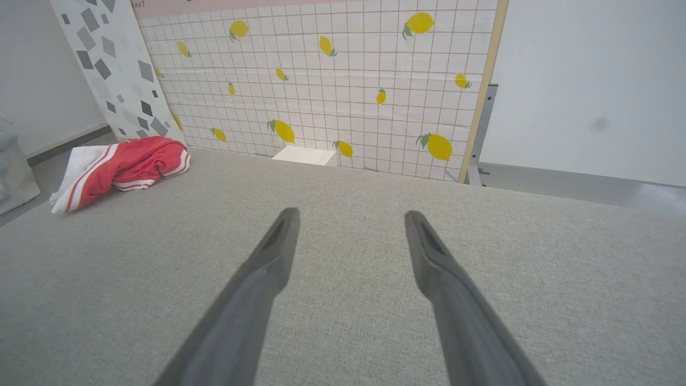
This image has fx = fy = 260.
How far is the garment at (121,165) from me, looking through this camera? [metres] A rough figure will do. Format: JSON Answer: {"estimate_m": 0.41}
The surface at (255,326) or the surface at (77,101), which one's closer? Format: JSON Answer: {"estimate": "surface at (255,326)"}
Roughly how far is the surface at (520,74) from the garment at (121,165) in the actual scene? [metres] A rough figure will do. Format: JSON Answer: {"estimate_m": 1.10}
How far is the surface at (520,74) from me, looking through this camera? [metres] A rough figure will do. Format: JSON Answer: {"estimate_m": 0.86}
